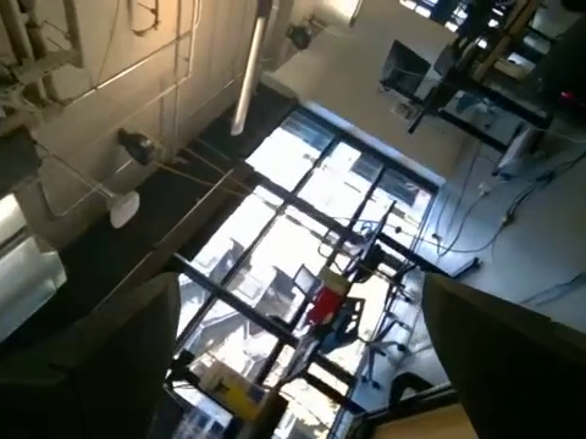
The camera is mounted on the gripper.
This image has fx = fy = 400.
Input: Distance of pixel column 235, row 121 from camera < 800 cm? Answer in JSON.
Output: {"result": true}
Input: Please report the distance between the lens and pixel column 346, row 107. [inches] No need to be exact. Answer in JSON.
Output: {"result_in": 195}
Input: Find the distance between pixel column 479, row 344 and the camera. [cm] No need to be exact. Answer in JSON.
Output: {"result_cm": 8}
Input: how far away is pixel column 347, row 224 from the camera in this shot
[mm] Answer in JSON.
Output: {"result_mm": 4635}
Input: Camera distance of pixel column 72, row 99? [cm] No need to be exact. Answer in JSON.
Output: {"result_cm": 271}
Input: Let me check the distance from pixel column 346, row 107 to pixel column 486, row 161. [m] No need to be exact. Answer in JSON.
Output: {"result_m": 1.71}
